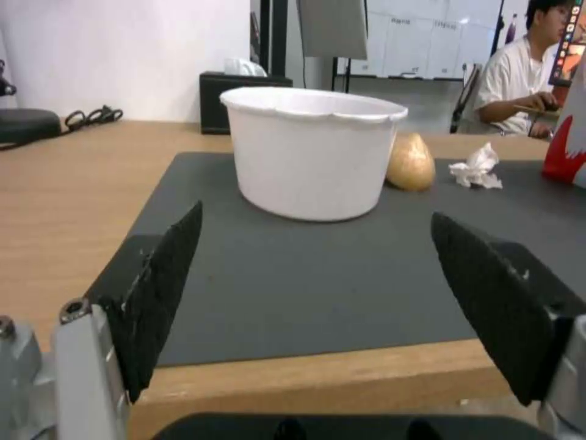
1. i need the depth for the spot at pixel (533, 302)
8 cm
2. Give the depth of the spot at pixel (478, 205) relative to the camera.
41 cm
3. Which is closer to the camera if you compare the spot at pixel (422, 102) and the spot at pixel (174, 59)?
the spot at pixel (174, 59)
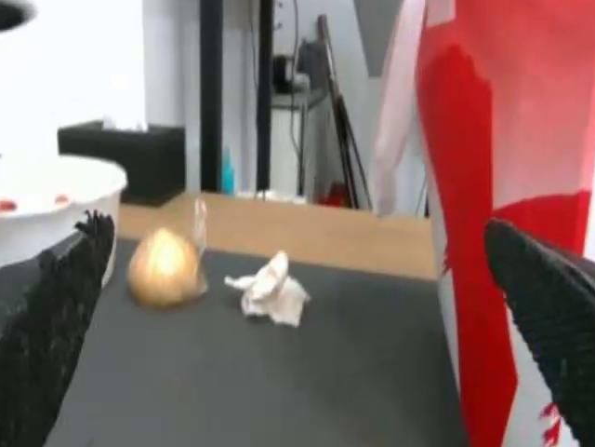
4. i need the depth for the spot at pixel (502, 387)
27 cm
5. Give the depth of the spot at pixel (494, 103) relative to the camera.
26 cm
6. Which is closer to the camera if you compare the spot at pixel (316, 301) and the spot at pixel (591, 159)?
the spot at pixel (591, 159)
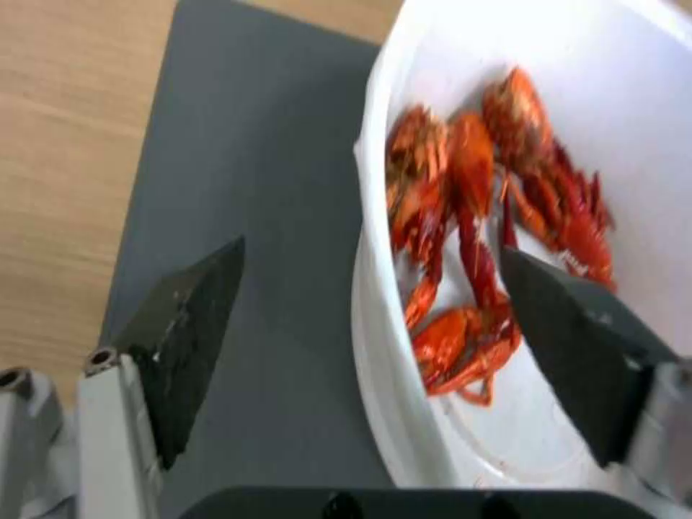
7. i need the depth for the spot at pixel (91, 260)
16 cm
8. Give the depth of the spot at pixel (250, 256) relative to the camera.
18 cm
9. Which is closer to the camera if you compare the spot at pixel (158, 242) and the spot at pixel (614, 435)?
the spot at pixel (614, 435)
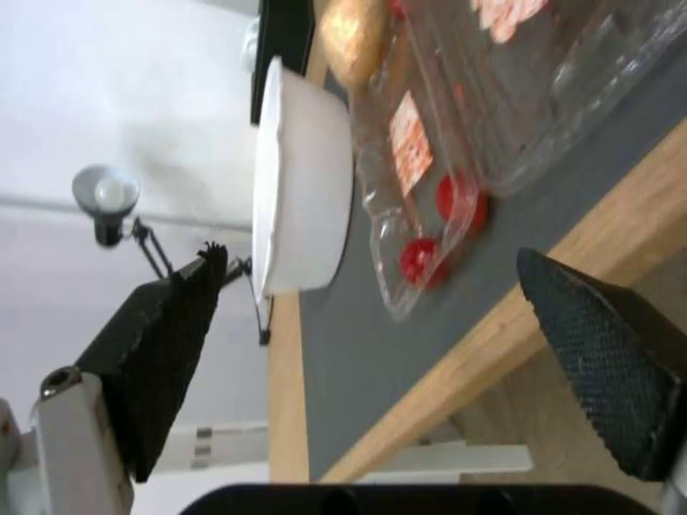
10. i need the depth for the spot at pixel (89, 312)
107 cm
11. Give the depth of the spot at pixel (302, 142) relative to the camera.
36 cm
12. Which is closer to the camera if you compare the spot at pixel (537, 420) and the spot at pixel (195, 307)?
the spot at pixel (195, 307)
